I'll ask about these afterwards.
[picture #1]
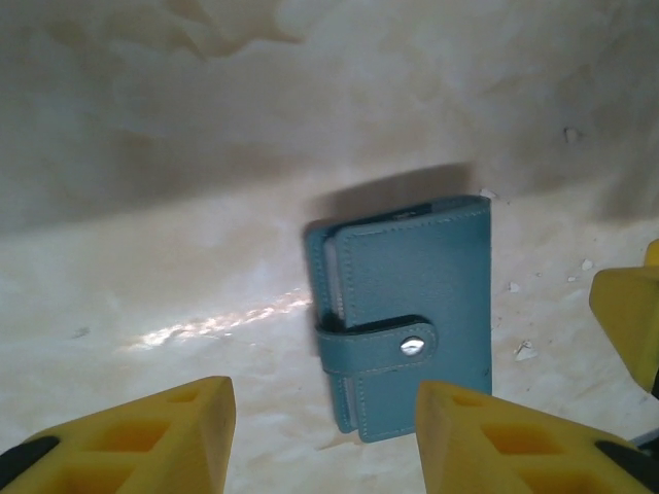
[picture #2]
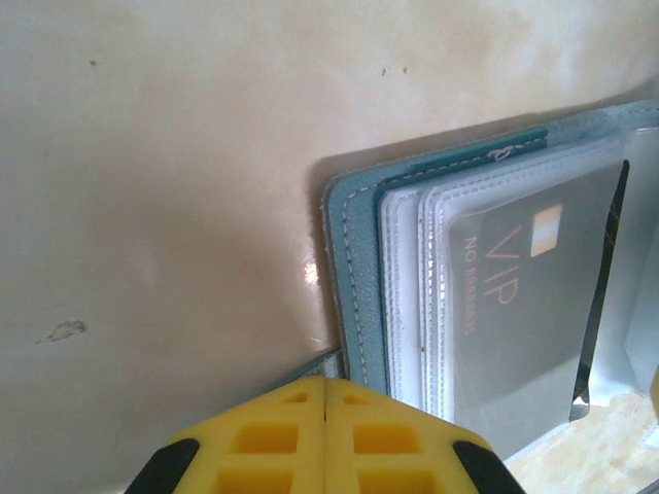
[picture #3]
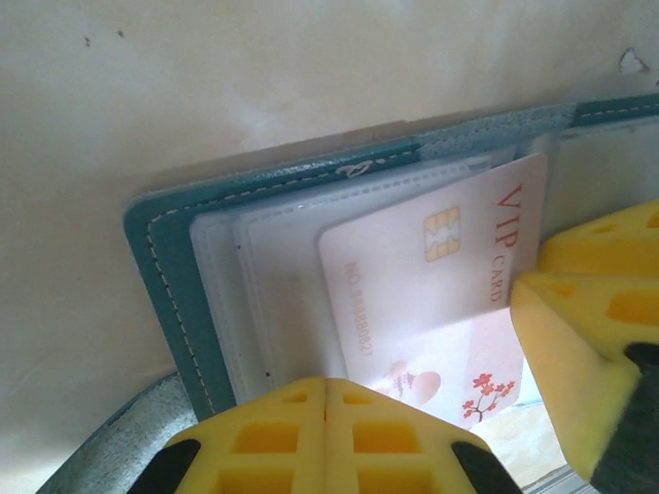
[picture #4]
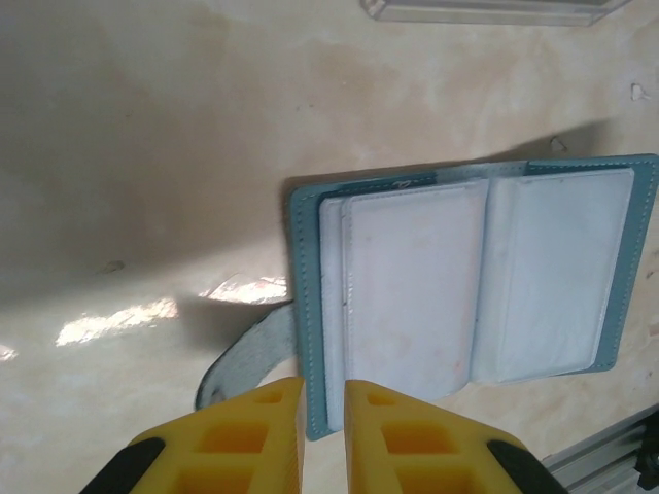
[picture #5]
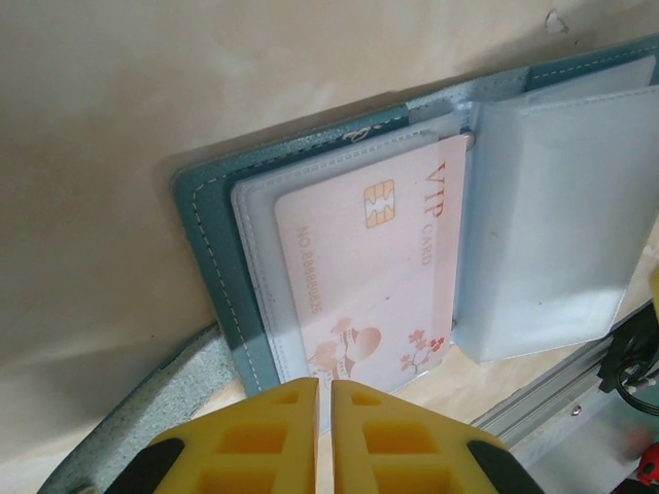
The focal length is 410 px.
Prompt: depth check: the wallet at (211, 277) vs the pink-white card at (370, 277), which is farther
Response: The pink-white card is more distant.

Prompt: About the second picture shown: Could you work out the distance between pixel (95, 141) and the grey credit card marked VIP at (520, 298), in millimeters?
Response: Just about 94 millimeters.

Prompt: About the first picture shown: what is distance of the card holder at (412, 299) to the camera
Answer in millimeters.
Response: Approximately 165 millimeters.

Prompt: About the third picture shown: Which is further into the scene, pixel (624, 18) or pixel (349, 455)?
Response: pixel (624, 18)

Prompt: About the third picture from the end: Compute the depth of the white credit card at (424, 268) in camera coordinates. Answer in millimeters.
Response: It's about 89 millimeters away.

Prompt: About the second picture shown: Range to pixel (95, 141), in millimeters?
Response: Depth: 60 millimeters.

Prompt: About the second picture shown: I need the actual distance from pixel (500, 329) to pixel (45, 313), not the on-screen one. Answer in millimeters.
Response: About 94 millimeters, straight-line.

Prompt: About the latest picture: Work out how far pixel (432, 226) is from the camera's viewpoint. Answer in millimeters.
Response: Estimated at 115 millimeters.

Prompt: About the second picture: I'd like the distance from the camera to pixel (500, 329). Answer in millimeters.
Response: Approximately 98 millimeters.

